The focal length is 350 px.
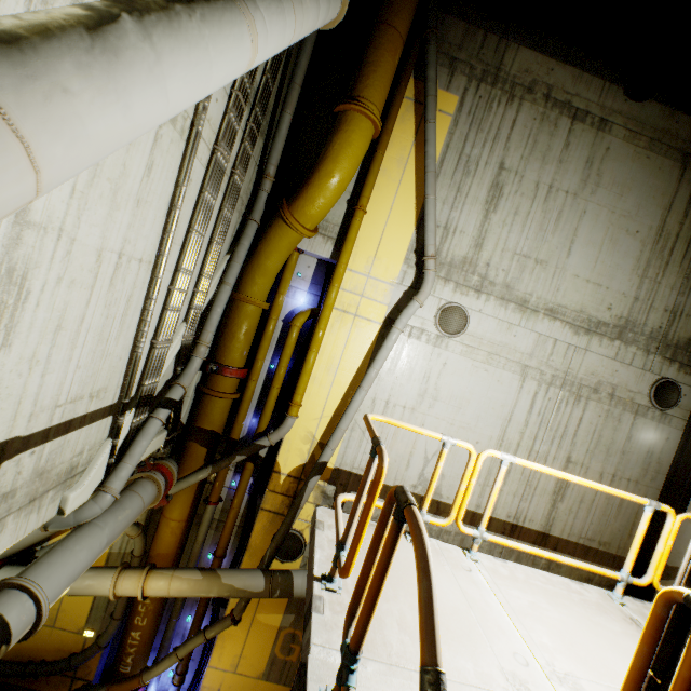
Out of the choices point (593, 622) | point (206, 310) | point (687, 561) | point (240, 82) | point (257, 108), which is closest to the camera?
point (687, 561)

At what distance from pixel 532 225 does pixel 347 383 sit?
18.8 ft

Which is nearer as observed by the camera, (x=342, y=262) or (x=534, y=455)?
(x=342, y=262)

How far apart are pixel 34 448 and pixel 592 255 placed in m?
10.7

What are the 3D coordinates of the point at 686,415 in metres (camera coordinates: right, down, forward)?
(8.50, 1.74, 8.62)

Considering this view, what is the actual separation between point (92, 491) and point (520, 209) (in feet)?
32.0

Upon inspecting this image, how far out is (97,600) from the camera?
7988mm

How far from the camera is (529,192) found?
8062 mm

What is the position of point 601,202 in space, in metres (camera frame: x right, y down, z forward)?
(6.07, -3.39, 8.18)

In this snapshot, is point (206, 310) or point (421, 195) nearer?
point (206, 310)

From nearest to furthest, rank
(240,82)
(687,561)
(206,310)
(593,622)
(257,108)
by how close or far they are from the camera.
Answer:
(687,561), (593,622), (240,82), (257,108), (206,310)

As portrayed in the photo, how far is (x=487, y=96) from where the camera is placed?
7.88 metres

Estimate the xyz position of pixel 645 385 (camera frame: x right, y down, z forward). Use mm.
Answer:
(7378, 997, 8508)

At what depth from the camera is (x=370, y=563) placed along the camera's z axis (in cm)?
219

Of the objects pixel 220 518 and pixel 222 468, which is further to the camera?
pixel 220 518

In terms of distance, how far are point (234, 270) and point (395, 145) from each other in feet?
15.1

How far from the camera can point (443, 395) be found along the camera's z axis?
26.9 ft

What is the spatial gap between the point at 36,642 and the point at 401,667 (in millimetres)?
10383

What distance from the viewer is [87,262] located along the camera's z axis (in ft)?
11.1

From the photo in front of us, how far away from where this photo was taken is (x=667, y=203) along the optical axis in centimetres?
828

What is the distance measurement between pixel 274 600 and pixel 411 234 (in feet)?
30.3

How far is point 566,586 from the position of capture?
4305 millimetres

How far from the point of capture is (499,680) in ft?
8.56
